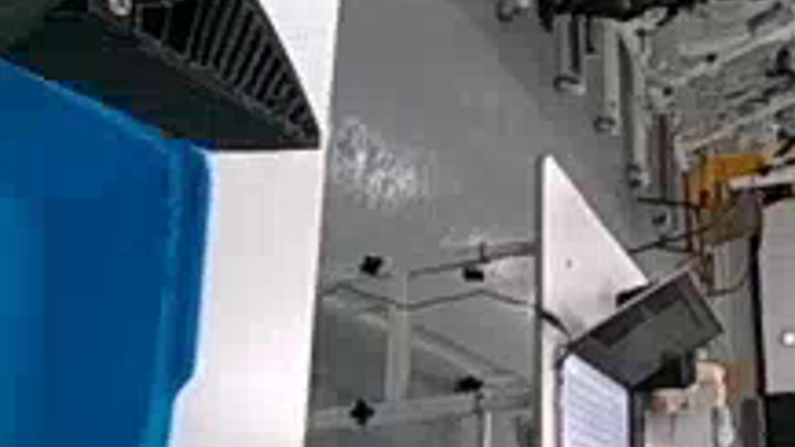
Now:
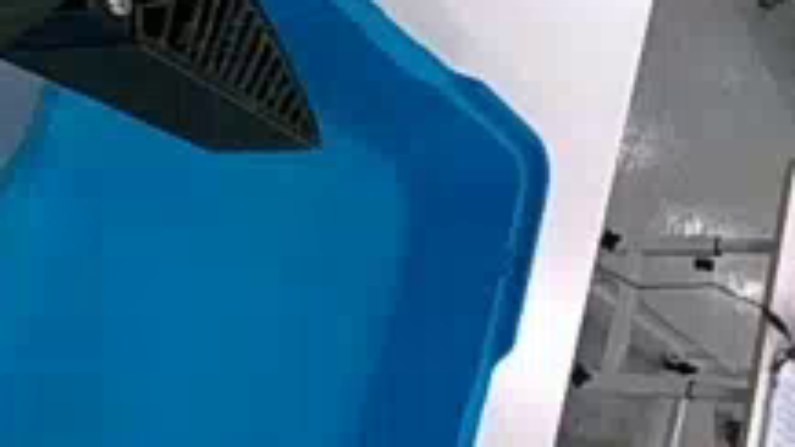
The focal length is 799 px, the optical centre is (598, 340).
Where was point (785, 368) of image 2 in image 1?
[568, 363]
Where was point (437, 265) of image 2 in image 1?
[83, 289]
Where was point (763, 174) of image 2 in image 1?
[531, 183]
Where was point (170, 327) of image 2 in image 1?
out of view
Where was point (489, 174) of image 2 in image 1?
[130, 173]
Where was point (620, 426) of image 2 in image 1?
out of view
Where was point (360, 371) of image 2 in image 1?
out of view
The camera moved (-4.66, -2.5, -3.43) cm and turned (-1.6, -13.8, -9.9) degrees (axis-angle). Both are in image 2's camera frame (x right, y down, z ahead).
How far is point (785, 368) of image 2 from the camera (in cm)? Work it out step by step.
Same point in image 1: (568, 363)
Lens distortion: small
With the camera's turn undone = (568, 363) rotated by (1.6, 13.8, 9.9) degrees = (760, 352)
Shift in x = 760 - 785 = -25 px
Pixels from centre = 760 - 598 = 162 px
Depth = (focal length * move right - pixels from centre * move ahead) / shift = (799 * (-4.66) - 162 * (-3.43)) / (-25) = (-3723.34 - (-555.66)) / (-25) = -3167.68 / (-25) = 126.7 cm
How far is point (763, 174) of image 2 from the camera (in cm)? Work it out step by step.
Same point in image 1: (531, 183)
Lens distortion: small
With the camera's turn undone = (531, 183) rotated by (1.6, 13.8, 9.9) degrees = (755, 165)
Shift in y = 165 - 174 = -9 px, too small to triangulate
Depth ≈ 318.8 cm
